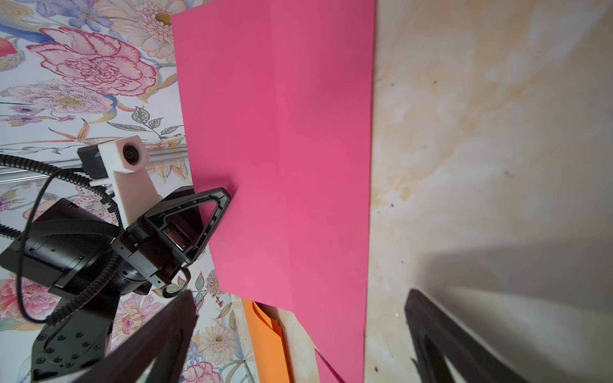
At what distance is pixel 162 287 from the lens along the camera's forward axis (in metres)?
0.206

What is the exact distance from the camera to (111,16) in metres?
0.251

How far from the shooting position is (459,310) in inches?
3.36

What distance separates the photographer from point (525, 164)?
62mm

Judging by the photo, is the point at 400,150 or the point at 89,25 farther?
the point at 89,25

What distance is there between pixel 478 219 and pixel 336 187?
0.072 metres

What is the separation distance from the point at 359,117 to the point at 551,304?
91 millimetres

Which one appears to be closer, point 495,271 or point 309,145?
point 495,271

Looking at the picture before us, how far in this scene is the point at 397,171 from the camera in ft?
0.323

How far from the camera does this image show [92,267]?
8.75 inches

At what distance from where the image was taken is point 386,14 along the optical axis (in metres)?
0.089

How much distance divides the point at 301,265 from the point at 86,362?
0.814 feet

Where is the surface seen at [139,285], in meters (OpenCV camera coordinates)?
(-0.186, 0.110, 0.248)

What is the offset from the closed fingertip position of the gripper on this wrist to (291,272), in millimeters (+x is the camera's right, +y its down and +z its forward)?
(-8, 29, 113)

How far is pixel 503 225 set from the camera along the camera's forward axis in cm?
6.9

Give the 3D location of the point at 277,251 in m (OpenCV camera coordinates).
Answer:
(-0.022, 0.062, 0.211)

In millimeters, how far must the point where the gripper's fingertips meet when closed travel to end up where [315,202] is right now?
72

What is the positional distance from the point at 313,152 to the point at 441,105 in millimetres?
79

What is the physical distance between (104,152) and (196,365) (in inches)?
31.76

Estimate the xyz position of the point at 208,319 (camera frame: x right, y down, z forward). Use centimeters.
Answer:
(-31.7, 44.1, 75.0)

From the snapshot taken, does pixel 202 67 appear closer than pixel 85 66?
Yes

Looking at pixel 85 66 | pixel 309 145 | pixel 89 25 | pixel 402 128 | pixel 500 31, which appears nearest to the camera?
pixel 500 31

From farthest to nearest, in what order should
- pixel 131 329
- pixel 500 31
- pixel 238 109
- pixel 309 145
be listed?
pixel 131 329 → pixel 238 109 → pixel 309 145 → pixel 500 31

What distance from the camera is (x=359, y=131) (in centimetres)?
11.1

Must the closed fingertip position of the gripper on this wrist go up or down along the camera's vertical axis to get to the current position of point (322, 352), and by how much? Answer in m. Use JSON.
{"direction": "down", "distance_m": 0.092}

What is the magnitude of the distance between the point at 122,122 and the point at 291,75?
532mm

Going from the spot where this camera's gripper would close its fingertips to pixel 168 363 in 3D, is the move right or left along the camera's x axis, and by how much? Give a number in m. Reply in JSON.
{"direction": "left", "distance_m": 0.050}
